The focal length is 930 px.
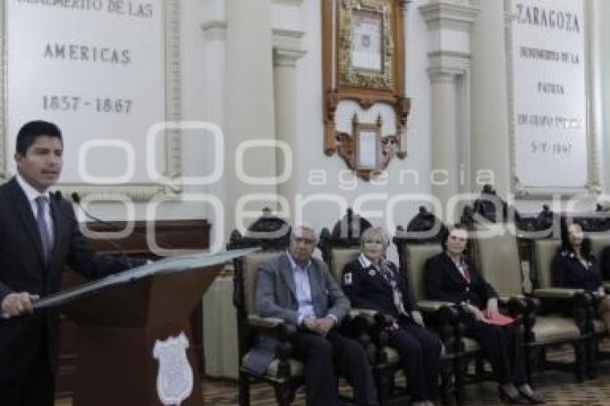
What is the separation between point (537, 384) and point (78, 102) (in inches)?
142

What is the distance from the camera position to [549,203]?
346 inches

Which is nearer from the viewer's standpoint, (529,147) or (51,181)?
(51,181)

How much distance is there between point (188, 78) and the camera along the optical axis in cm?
651

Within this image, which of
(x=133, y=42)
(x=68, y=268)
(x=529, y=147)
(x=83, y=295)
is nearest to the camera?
(x=83, y=295)

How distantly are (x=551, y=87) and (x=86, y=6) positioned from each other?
186 inches

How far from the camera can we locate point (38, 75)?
582cm

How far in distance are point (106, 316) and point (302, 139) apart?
14.7 feet

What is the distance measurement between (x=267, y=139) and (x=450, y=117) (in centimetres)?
213

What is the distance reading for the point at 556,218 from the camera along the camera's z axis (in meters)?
7.15

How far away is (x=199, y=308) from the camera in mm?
6572

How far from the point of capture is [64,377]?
5.93 meters

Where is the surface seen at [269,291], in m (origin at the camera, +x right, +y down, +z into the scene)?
(-0.20, 0.49, 5.15)

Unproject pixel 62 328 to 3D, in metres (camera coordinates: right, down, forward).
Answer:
(-1.52, 0.79, 5.86)

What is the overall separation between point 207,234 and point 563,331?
8.33ft

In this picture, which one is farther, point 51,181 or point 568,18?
point 568,18

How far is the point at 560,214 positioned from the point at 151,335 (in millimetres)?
6555

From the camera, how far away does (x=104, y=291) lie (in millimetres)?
2660

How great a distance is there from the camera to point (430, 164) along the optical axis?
802 centimetres

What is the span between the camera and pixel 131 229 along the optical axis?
6.15 metres

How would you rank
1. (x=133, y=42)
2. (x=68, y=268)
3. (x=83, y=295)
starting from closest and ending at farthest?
1. (x=83, y=295)
2. (x=68, y=268)
3. (x=133, y=42)

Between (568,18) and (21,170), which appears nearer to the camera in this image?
(21,170)

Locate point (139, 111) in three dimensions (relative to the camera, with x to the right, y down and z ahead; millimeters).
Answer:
(-1115, -620, 6294)
